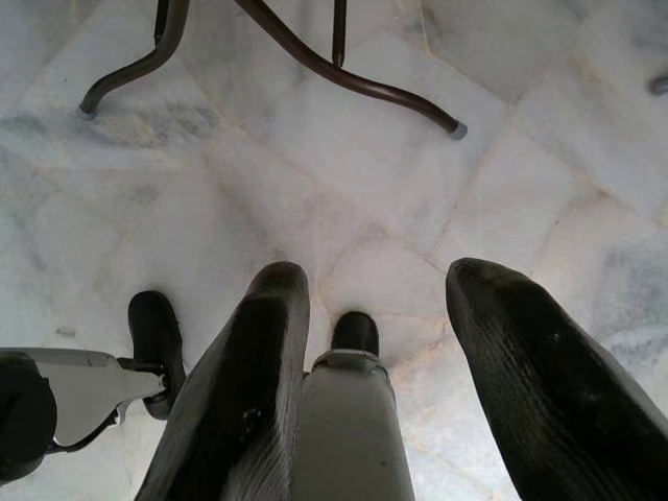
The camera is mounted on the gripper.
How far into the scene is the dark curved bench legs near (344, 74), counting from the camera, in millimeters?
567 millimeters
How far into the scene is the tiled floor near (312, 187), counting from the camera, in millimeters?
691 millimeters
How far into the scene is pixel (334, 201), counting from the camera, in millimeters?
686 millimeters
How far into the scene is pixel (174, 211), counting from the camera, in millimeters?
697 millimeters
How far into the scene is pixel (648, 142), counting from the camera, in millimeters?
683 millimeters
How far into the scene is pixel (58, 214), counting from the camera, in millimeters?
708 millimeters
